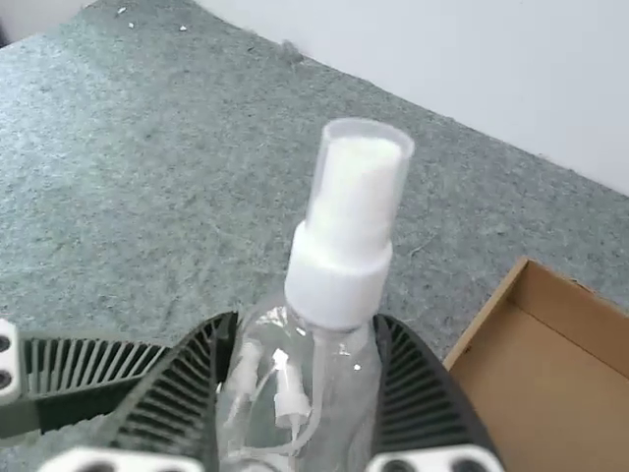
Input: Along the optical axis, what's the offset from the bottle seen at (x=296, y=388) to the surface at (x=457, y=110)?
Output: About 41.7cm.
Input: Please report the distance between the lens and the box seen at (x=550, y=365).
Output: About 34.8cm.
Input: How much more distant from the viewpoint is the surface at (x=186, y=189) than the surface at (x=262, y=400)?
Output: About 31.4cm.
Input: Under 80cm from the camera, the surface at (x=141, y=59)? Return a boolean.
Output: True
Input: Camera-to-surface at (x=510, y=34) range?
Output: About 45.1cm.
